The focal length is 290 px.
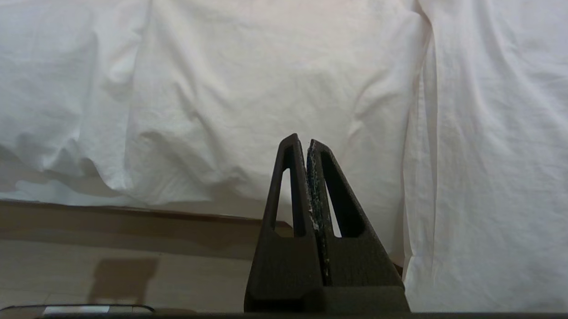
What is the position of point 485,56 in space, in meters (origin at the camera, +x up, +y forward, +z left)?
(0.094, 0.267, -0.184)

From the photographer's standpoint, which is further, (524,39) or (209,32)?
(209,32)

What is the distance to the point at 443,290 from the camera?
0.299m

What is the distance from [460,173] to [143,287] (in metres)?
0.749

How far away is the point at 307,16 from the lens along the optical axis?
336mm

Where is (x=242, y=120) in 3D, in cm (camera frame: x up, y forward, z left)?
(4.0, 30.5, 4.3)

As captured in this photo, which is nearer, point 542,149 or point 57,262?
point 542,149

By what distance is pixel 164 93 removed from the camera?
1.060 ft

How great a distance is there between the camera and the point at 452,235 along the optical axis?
0.284m

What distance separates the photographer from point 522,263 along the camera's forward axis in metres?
0.271

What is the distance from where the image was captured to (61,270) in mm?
752

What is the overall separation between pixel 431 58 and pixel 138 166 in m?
0.335

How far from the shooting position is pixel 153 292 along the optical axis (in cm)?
71.6

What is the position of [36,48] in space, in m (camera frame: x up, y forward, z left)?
(0.132, 0.349, 0.293)

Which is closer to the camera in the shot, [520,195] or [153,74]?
[520,195]

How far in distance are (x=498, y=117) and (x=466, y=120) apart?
26 mm

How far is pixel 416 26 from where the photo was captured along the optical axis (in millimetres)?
314

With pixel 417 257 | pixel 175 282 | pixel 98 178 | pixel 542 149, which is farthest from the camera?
pixel 175 282

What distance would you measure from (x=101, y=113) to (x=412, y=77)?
0.354 meters

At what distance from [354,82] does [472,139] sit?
121 mm

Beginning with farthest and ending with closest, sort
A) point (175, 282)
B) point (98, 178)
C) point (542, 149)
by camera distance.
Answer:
1. point (175, 282)
2. point (98, 178)
3. point (542, 149)

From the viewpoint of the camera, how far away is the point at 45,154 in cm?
37.9

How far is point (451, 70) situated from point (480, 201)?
12.3 cm
